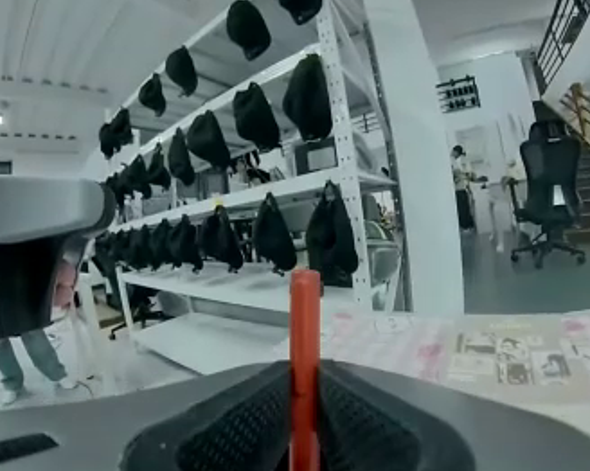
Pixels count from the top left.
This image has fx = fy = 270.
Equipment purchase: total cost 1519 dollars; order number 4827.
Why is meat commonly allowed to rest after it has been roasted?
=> Resting helps the meat retain its juices when it is carved.
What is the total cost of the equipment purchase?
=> 1519 dollars
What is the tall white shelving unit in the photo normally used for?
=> Storing items
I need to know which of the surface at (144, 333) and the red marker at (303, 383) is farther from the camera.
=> the surface at (144, 333)
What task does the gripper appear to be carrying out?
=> The gripper appears to be holding a slender red object upright near a table.
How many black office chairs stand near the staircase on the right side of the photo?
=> One
